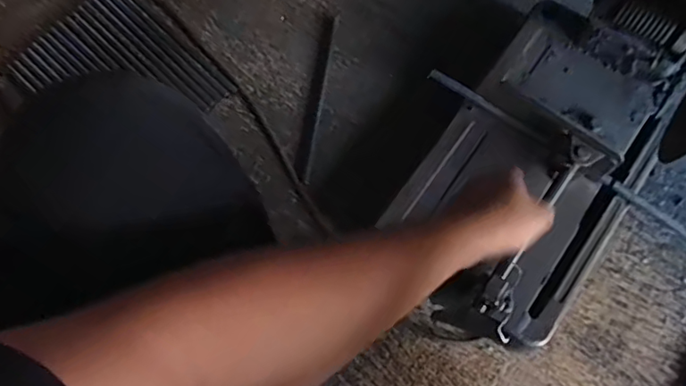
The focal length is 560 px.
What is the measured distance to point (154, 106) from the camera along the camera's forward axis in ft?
1.220

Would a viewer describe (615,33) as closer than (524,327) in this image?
No

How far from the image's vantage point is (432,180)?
0.722 m

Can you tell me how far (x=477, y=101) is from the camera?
752mm

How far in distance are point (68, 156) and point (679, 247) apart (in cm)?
75.5

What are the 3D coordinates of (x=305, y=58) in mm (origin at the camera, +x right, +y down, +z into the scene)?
(-54, -204, 854)

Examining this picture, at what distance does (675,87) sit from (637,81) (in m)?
0.048

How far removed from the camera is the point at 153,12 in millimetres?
885

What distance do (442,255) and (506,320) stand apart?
30.7cm

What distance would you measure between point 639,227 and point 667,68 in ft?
0.703

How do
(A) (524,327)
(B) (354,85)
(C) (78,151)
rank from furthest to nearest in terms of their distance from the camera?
(B) (354,85)
(A) (524,327)
(C) (78,151)

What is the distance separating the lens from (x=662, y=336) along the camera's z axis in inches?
28.15

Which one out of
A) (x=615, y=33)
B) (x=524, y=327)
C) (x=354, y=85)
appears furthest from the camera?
(x=354, y=85)

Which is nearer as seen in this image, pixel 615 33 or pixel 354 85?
pixel 615 33

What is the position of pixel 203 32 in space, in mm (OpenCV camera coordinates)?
(-217, -250, 882)

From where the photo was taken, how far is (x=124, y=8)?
2.896ft

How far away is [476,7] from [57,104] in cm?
77.3

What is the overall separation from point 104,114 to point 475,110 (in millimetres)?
515

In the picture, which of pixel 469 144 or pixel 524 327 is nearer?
pixel 524 327

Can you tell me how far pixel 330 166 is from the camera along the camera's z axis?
0.794 meters

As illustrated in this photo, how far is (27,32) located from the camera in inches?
35.03

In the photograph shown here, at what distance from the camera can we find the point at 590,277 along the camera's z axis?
2.456ft

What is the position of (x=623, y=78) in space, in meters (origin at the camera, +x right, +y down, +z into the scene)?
(0.389, -0.158, 0.762)
